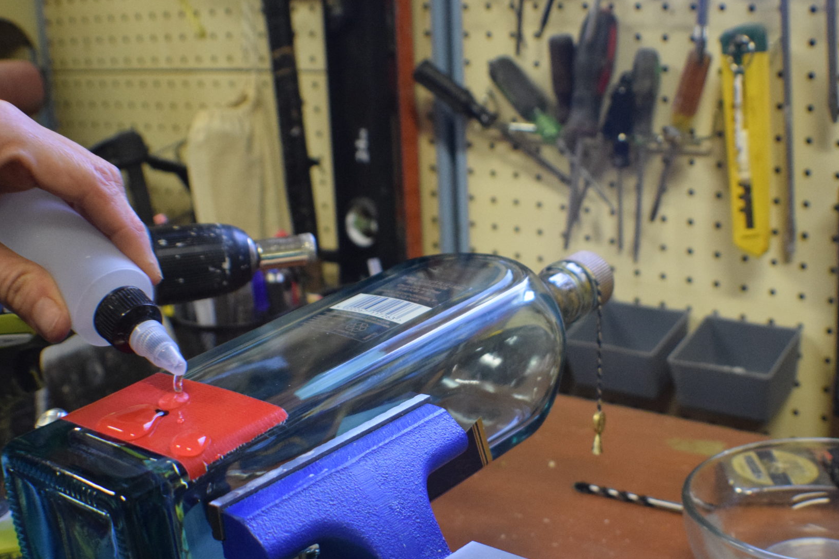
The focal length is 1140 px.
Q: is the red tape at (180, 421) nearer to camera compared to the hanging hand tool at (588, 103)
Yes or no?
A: Yes.
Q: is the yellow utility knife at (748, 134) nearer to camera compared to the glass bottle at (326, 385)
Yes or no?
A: No.
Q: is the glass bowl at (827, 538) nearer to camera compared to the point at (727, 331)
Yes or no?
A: Yes.
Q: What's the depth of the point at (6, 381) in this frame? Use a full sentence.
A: The point at (6, 381) has a depth from the camera of 55.6 cm.
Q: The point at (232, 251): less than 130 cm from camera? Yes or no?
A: Yes.
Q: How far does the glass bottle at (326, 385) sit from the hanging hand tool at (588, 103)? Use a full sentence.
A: Going straight from the hanging hand tool at (588, 103) to the glass bottle at (326, 385) covers 40.9 cm.
